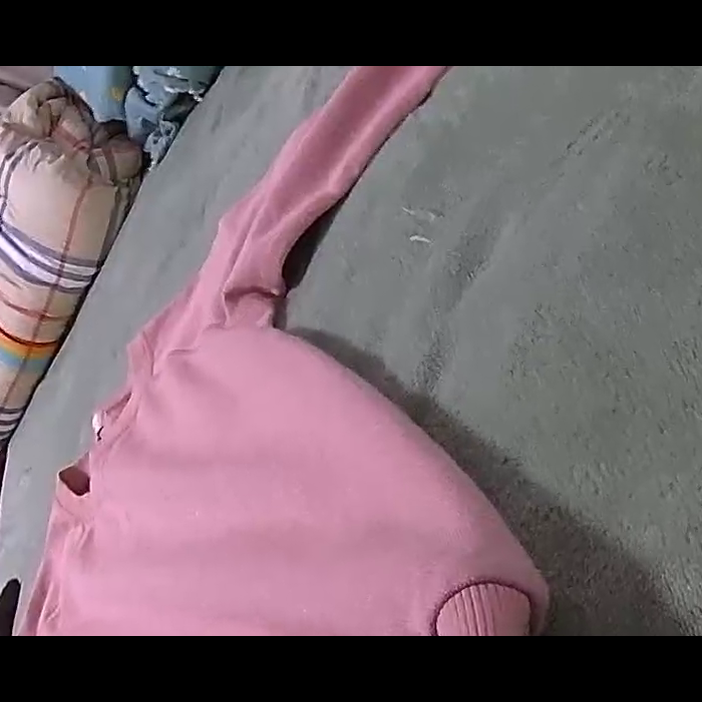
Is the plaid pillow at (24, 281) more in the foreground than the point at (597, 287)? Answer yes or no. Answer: no
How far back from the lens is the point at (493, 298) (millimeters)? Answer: approx. 263 mm
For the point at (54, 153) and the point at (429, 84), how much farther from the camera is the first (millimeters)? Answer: approx. 935 mm
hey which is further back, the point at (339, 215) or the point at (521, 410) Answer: the point at (339, 215)
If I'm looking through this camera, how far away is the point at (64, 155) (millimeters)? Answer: approx. 1328 mm
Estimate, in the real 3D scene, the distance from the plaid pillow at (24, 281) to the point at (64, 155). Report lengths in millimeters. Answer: approx. 251 mm
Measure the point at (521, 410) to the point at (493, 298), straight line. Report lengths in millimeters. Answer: approx. 52 mm
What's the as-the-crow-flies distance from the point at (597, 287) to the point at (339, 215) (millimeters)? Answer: approx. 221 mm
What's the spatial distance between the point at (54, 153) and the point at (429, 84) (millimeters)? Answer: approx. 1142 mm
